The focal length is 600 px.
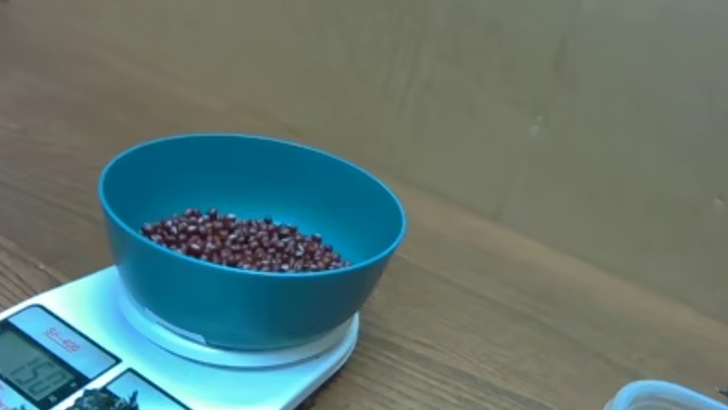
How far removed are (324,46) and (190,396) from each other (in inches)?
19.29

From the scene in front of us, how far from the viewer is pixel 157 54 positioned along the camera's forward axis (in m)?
0.843

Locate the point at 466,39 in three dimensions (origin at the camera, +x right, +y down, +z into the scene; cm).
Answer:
(10.9, -17.4, 62.2)

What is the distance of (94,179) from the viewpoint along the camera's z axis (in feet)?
1.757

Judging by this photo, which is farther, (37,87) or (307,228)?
(37,87)

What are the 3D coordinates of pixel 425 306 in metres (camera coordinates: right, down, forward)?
(0.050, 0.080, 0.471)

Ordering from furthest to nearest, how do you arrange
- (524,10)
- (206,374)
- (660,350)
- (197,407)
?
(524,10) → (660,350) → (206,374) → (197,407)

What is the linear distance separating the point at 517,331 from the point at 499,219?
0.207 meters

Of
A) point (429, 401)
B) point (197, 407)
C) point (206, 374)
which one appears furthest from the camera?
point (429, 401)

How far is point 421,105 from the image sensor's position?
2.185ft

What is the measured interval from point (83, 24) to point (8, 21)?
0.303ft

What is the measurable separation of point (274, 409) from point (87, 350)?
0.103 meters

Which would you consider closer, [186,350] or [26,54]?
[186,350]

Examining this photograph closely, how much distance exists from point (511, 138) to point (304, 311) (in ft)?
1.282

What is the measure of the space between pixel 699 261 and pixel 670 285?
0.039 meters

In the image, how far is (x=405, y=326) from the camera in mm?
442

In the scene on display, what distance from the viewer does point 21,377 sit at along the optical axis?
1.023ft

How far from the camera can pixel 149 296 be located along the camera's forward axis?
306mm

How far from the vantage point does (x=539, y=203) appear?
62.5 centimetres

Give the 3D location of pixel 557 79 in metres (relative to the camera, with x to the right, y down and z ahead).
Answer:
(0.196, -0.126, 0.584)

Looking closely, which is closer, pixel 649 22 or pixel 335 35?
pixel 649 22

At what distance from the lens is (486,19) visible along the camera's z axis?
1.990 ft

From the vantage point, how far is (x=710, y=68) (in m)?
0.512
